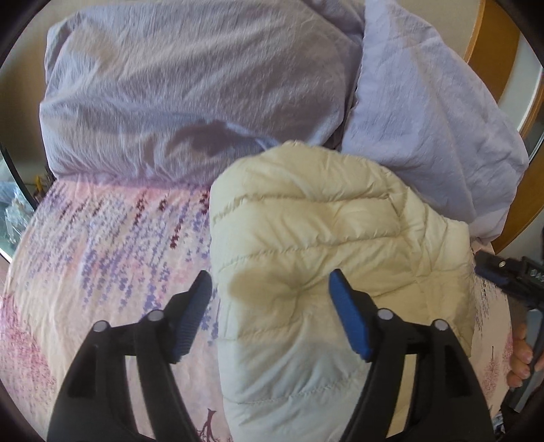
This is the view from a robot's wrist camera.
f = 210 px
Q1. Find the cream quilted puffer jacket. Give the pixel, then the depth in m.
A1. (326, 258), 0.141 m

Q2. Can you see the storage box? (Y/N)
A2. N

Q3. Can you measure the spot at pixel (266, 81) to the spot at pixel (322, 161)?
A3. about 0.112 m

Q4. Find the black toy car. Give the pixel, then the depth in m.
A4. I can't tell, because I don't see any black toy car.

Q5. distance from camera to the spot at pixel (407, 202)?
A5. about 0.191 m

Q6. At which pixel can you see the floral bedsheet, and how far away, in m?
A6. (102, 245), 0.209 m

